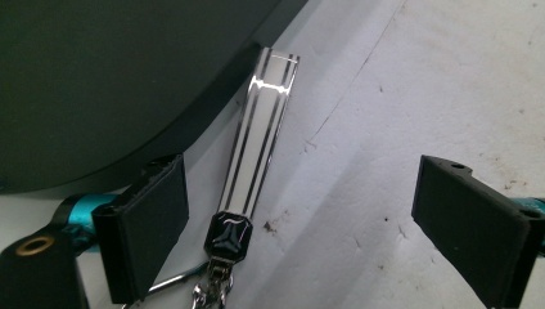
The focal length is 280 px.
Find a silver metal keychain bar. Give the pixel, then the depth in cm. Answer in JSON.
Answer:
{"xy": [261, 129], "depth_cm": 11.7}

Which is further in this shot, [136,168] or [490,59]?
[490,59]

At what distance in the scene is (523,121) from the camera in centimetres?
14.0

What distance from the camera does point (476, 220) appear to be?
68 millimetres

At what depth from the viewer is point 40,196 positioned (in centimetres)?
10.7

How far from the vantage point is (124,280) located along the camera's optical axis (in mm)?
64

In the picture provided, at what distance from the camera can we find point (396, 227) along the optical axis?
0.122m

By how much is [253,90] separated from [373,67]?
0.066 metres

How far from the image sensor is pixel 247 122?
0.384ft

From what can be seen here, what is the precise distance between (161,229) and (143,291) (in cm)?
1.6

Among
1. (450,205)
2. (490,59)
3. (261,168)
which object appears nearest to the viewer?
(450,205)

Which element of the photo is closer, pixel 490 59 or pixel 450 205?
pixel 450 205

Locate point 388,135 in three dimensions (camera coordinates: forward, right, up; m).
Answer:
(0.132, 0.056, 0.008)

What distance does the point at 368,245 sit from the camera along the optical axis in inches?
4.69

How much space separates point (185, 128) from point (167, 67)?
4.2 centimetres

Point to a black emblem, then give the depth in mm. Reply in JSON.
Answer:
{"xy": [228, 234], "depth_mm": 106}

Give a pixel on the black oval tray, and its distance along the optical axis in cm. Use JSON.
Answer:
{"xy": [97, 77], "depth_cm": 12.6}

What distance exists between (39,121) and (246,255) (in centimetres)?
10.6

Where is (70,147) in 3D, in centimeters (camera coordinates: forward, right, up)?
(11.7, -8.6, 0.3)

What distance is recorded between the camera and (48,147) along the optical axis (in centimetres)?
11.7
